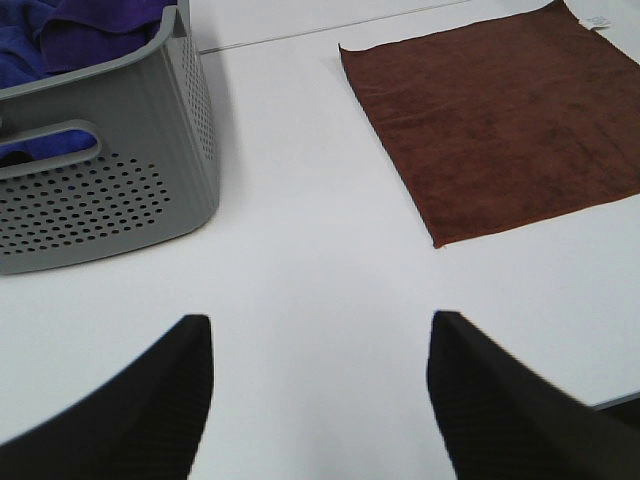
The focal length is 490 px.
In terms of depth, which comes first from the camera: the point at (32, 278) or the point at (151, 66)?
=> the point at (151, 66)
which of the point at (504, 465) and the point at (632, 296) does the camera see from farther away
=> the point at (632, 296)
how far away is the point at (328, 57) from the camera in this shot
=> around 659 millimetres
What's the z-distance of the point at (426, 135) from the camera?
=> around 543 millimetres
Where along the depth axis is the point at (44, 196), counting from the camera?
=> around 387 millimetres
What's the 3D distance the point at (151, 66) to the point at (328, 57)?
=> around 359 millimetres
